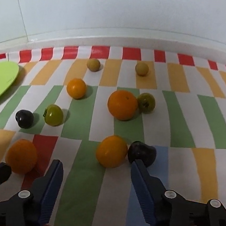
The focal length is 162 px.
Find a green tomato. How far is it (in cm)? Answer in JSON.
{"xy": [54, 115], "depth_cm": 20.8}
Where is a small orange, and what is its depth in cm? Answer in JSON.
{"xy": [76, 88], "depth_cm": 24.1}
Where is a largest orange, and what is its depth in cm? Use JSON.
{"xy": [122, 104], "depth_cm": 20.0}
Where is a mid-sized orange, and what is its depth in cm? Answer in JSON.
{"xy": [111, 151], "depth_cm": 16.0}
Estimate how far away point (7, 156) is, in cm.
15.5
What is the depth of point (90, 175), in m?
0.167
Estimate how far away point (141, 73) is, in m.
0.286
